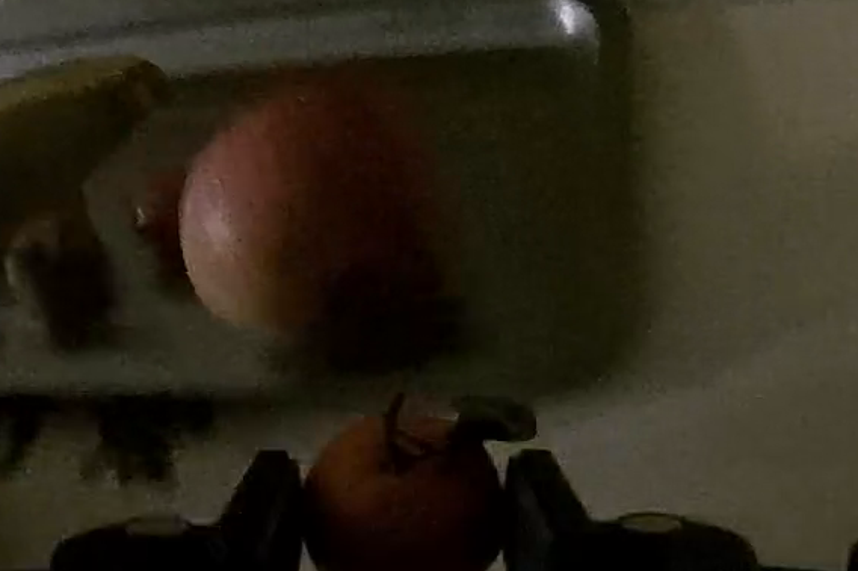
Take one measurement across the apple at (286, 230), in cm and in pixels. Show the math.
Real size ≈ 6.7 cm
Edge pixels: (174, 246), (445, 209)
Size in pixels = √((445 − 174)² + (246 − 209)²) = 274 px
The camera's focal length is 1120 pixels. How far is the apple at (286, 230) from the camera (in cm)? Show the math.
Distance = focal length × real size ÷ size in pixels = 1120 × 6.7 ÷ 274 = 27.4 cm
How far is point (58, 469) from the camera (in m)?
0.27
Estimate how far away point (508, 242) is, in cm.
31.4
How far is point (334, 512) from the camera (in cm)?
13.6
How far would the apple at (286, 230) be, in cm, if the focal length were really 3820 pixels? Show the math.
Distance = focal length × real size ÷ size in pixels = 3820 × 6.7 ÷ 274 = 93.4 cm
